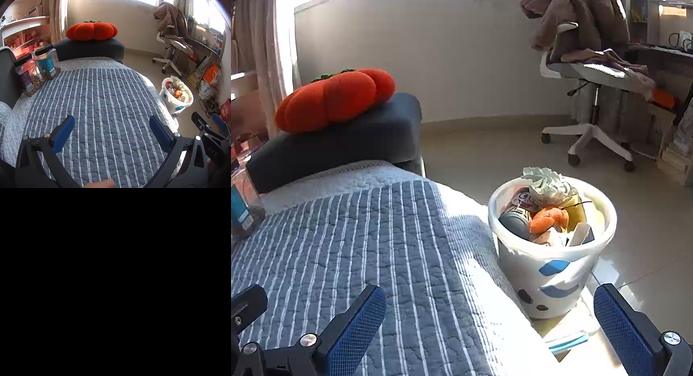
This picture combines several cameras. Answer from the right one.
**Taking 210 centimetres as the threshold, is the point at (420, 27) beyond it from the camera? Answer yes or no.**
No

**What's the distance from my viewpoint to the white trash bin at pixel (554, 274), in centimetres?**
Roughly 28.5 centimetres

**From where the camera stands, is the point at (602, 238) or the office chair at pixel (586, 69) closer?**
The point at (602, 238)

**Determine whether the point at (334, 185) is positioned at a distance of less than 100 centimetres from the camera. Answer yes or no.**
Yes

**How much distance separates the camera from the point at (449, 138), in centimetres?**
Roughly 150.3 centimetres

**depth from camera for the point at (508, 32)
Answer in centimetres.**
Roughly 132.3 centimetres

